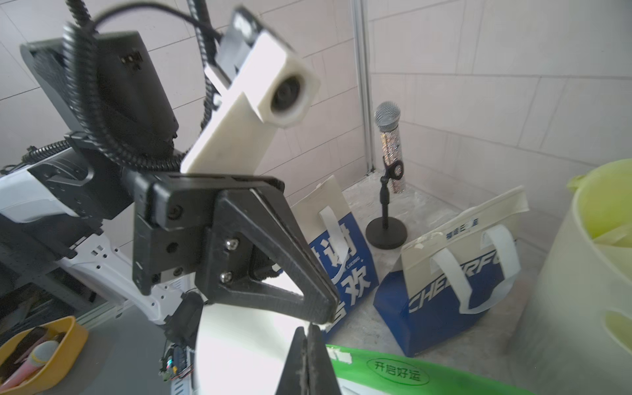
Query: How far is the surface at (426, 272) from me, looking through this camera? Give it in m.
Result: approx. 0.308 m
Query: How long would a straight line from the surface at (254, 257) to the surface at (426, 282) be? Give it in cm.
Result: approx. 27.2 cm
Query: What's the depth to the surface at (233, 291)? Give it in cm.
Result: approx. 14.0 cm
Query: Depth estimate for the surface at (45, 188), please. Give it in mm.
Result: approx. 199 mm
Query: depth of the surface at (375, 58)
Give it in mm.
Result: approx. 695 mm
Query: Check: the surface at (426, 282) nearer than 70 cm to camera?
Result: yes
